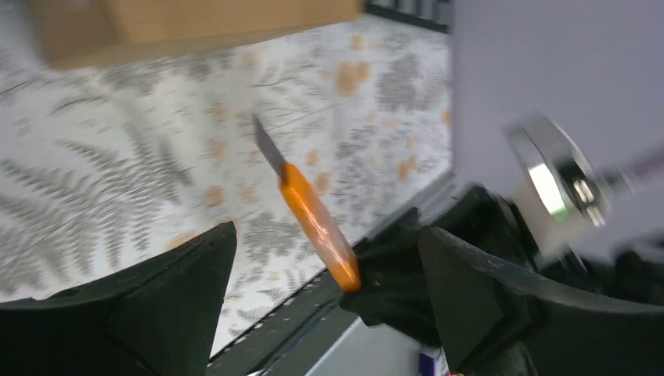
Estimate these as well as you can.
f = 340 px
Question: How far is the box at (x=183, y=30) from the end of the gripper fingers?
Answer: Distance is 11.5 cm.

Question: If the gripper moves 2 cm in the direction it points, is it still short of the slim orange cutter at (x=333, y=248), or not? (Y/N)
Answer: Y

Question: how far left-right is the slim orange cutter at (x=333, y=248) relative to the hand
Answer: 0.2 cm to the right, approximately.

